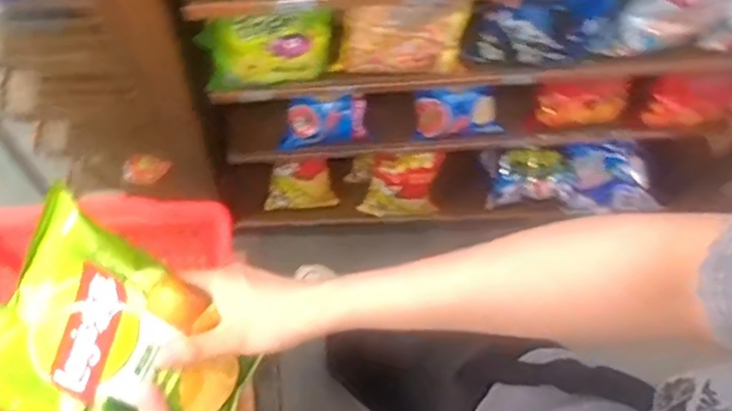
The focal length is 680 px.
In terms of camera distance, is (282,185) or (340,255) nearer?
(282,185)

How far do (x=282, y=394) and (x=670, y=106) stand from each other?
96.3 cm

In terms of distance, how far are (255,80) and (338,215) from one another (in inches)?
25.06

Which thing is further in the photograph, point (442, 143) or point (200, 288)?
point (442, 143)

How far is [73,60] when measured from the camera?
800 millimetres

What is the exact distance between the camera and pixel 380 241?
169.1cm

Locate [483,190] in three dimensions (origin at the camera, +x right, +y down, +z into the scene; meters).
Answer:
(0.275, -0.038, 1.711)

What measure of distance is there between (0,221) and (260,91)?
0.432m

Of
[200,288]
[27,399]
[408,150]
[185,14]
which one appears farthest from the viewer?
[408,150]

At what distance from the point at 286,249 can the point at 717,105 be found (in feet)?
3.157

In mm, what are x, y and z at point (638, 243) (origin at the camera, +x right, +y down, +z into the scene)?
(168, 23, 463)

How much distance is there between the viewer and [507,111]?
137.5 cm

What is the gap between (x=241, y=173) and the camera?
4.667ft

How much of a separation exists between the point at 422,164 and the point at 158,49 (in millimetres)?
799

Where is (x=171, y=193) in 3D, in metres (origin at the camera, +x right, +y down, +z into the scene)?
(-0.405, -0.024, 1.377)

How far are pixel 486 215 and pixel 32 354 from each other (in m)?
1.273

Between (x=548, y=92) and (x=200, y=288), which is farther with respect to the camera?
(x=548, y=92)

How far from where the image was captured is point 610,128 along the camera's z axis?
1.436m

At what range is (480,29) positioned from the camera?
1.022 metres

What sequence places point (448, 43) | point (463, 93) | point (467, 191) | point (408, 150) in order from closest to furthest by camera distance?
point (448, 43)
point (463, 93)
point (408, 150)
point (467, 191)

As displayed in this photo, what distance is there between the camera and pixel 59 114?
1.007m

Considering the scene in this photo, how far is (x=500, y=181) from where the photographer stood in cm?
152.1

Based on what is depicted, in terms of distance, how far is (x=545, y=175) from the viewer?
1520 mm
